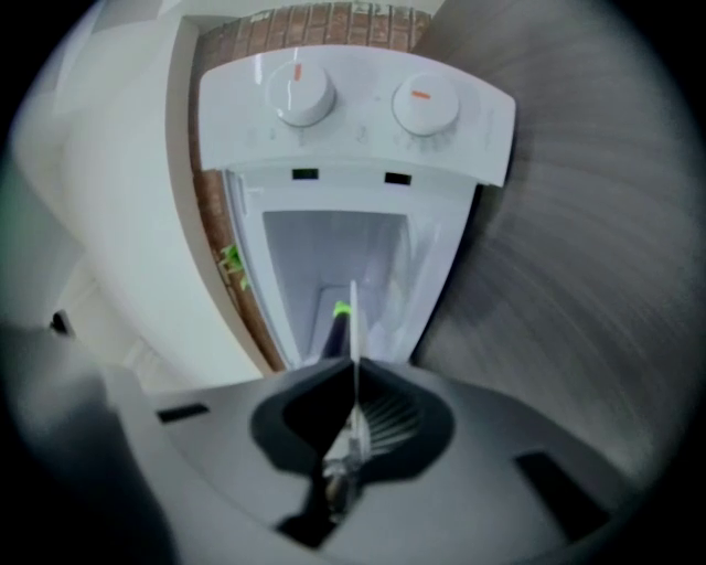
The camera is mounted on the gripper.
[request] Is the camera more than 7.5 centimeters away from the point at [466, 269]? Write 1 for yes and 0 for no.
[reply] 1
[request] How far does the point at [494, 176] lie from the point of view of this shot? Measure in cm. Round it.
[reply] ~10 centimeters
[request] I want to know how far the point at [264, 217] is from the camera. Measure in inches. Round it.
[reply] ~6 inches
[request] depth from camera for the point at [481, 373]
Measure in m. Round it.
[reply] ~0.13 meters
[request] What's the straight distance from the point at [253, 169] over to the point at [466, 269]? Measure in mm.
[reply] ~239 millimeters
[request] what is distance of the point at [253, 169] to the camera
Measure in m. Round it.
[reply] ~0.11 meters
